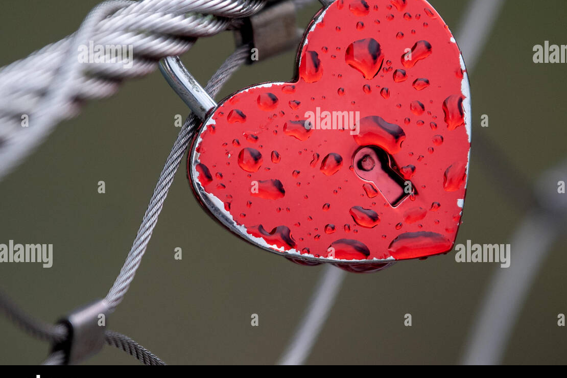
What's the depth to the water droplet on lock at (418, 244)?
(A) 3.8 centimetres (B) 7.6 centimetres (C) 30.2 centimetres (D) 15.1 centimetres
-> (D) 15.1 centimetres
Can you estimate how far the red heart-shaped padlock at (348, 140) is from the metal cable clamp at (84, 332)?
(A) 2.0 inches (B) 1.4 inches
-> (A) 2.0 inches
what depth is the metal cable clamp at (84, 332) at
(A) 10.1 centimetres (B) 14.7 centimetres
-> (B) 14.7 centimetres
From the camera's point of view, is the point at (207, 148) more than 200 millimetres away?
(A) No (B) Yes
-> (A) No
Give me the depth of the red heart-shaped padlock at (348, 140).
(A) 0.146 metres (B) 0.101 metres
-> (A) 0.146 metres
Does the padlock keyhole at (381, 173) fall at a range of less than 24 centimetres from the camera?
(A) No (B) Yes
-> (B) Yes
